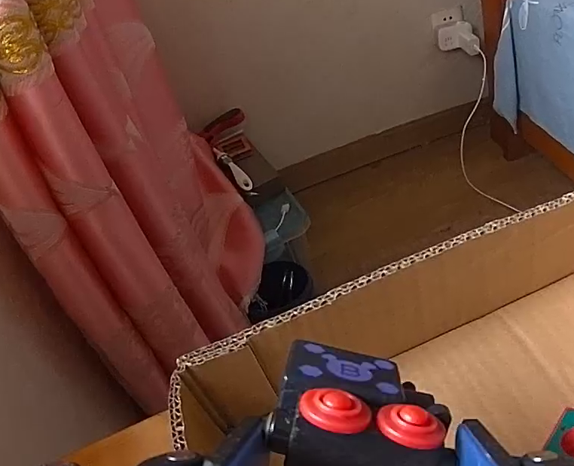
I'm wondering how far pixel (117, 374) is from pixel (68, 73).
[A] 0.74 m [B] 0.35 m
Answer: B
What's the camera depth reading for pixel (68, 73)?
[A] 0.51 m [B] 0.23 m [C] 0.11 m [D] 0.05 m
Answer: A
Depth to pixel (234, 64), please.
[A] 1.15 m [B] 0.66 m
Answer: A
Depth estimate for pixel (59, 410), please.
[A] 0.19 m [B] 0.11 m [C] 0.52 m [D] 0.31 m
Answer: C
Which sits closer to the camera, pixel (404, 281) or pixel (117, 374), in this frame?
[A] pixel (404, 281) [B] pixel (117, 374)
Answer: A
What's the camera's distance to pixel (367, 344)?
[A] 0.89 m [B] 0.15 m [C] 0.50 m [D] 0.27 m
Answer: D
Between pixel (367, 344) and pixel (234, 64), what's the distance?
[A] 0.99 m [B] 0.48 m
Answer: A
